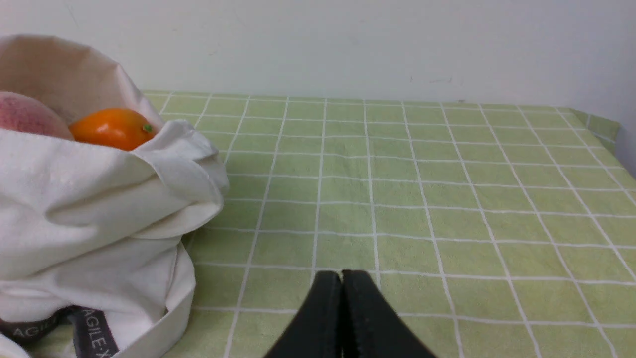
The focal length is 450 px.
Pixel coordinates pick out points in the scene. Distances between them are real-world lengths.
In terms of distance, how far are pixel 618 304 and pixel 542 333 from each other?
0.071 metres

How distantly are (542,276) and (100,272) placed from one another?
30.8 cm

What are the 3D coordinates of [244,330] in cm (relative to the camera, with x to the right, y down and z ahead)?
(-5.4, 9.5, 29.8)

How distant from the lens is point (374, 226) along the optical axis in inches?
15.28

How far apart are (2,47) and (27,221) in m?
0.126

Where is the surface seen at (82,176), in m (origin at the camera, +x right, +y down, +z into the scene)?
(-0.113, -0.005, 0.208)

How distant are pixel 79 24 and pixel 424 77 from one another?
1.425 feet

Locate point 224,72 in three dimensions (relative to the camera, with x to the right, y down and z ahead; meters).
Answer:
(-0.134, -0.149, 0.588)

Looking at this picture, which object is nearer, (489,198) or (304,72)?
(489,198)

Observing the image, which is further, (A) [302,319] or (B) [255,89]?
(B) [255,89]

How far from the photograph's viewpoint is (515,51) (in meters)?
0.555

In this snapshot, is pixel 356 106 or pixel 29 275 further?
pixel 356 106

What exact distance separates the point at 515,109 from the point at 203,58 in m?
0.408

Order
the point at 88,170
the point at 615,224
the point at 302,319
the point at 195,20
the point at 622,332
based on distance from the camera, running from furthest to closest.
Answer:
1. the point at 195,20
2. the point at 615,224
3. the point at 622,332
4. the point at 88,170
5. the point at 302,319

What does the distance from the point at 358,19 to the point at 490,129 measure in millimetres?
205

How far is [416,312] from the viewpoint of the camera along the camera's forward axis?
0.316 metres

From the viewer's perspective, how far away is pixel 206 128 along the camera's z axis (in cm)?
51.9

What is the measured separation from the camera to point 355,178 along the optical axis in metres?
0.446

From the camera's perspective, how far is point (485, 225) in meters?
0.395

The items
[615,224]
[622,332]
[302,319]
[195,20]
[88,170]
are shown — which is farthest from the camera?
[195,20]

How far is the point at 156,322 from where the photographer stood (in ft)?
0.893

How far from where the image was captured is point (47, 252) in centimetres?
21.3

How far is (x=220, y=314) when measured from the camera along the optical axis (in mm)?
307
